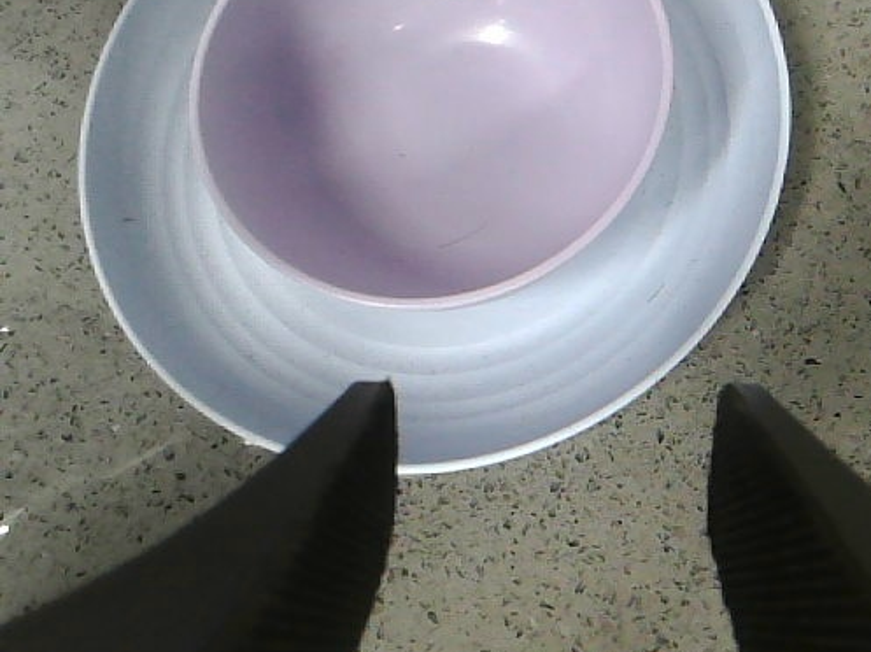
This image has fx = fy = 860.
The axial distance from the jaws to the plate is 11 cm.
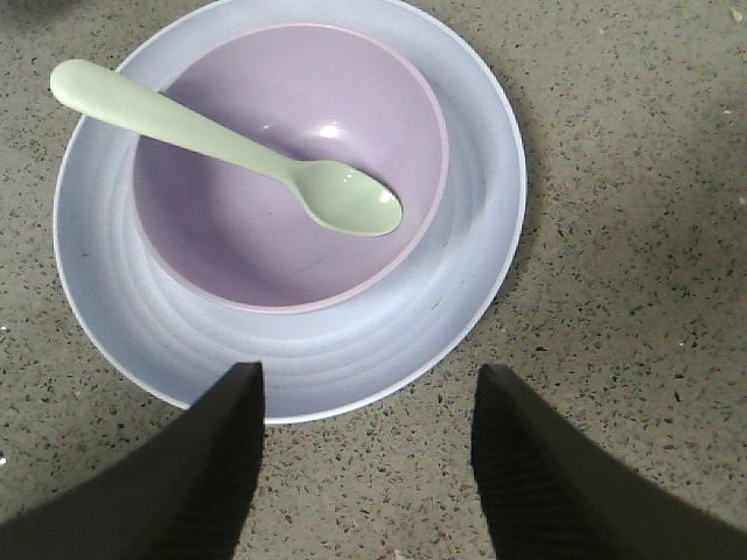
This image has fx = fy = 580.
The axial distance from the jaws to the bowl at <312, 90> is 20 cm.
